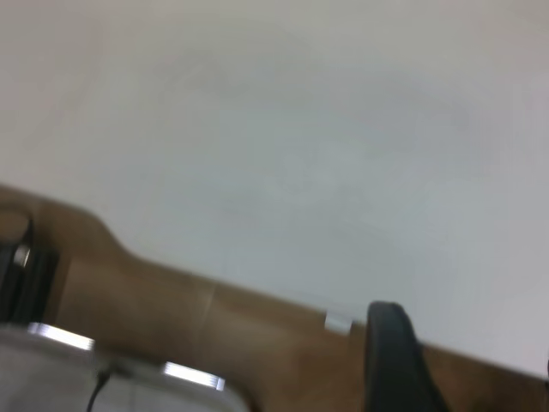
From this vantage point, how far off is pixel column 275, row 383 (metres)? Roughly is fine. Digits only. 0.45
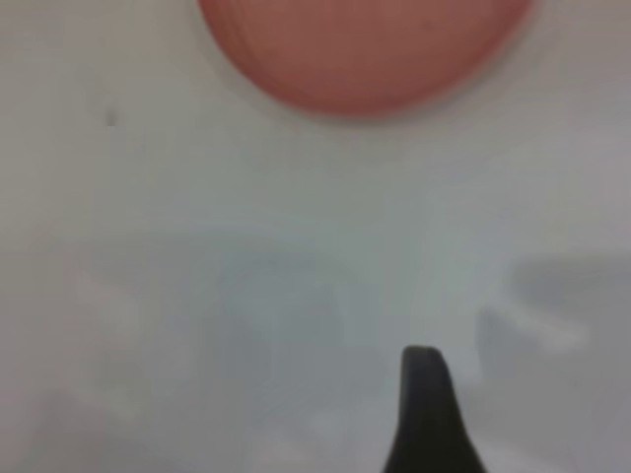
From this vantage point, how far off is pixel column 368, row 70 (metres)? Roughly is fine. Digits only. 0.34
